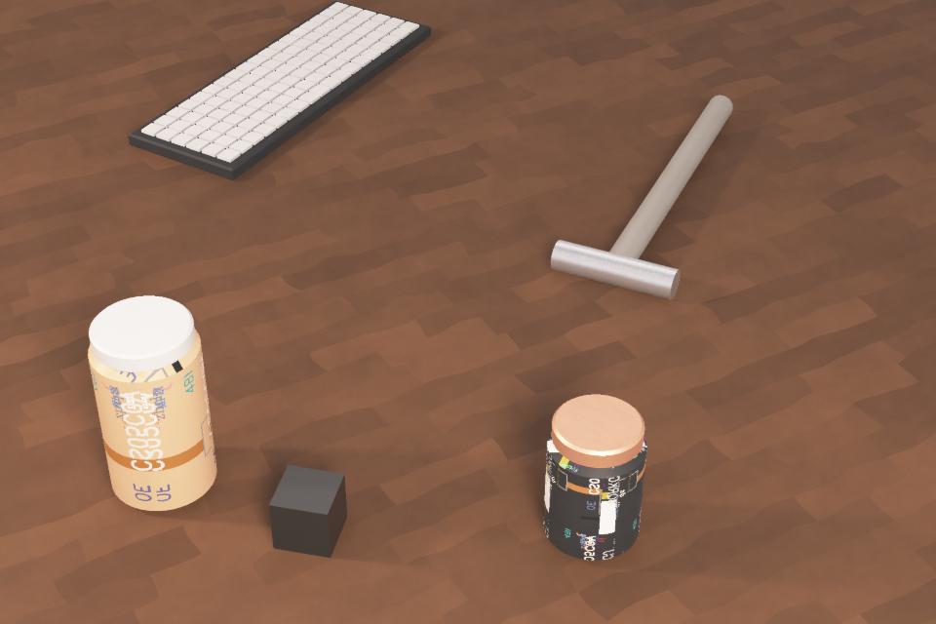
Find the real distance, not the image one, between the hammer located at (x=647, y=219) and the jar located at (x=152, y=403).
~52 cm

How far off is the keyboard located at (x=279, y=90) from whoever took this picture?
~160 cm

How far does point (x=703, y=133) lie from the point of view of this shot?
~151 cm

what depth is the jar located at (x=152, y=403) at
~105 cm

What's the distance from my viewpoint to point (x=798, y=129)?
~157 cm

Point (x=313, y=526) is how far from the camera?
~107 cm

